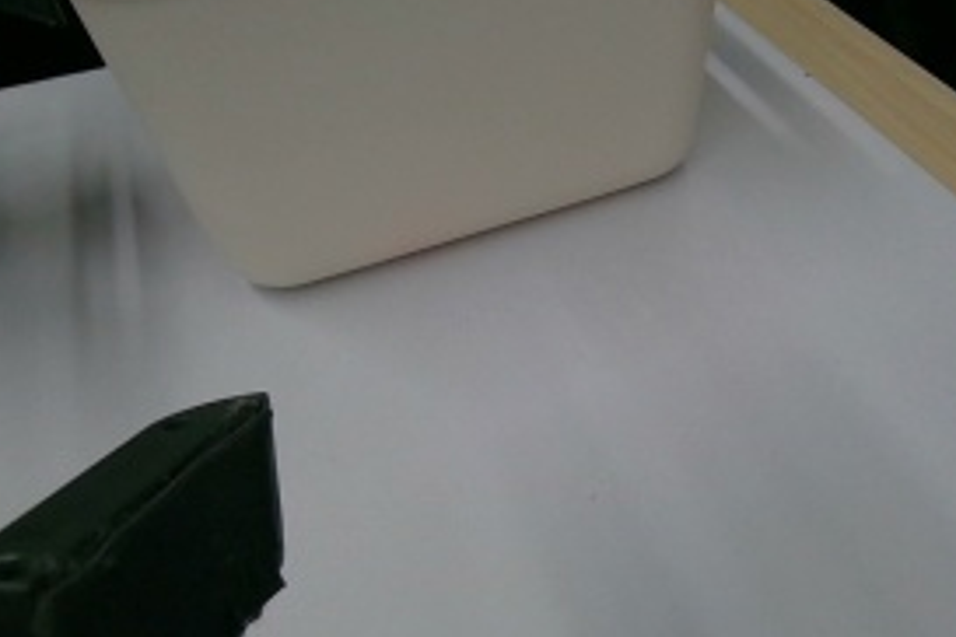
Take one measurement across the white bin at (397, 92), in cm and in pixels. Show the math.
Actual span ≈ 23.7 cm
Edges: (138, 115), (695, 115)
Apparent span = 695 - 138 = 557 px
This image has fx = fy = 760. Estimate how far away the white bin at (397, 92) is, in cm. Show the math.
Distance = focal length · actual span / apparent span = 760 · 23.7 / 557 = 32.3 cm
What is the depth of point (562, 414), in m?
0.310
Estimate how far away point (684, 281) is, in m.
0.355
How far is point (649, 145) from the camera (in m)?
0.371
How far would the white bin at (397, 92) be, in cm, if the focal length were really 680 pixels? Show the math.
Distance = focal length · actual span / apparent span = 680 · 23.7 / 557 = 28.9 cm
